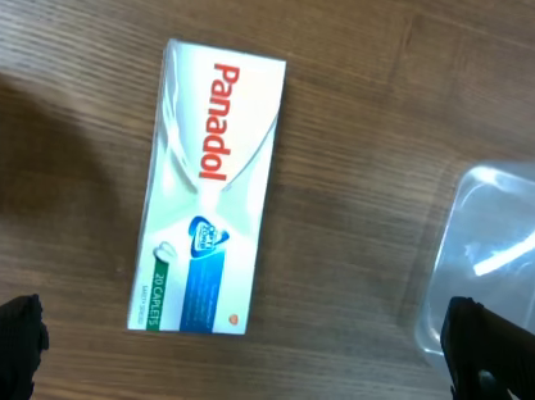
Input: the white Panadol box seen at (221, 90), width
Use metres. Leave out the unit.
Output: 0.048
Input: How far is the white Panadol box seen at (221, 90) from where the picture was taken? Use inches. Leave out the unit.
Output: 6.7
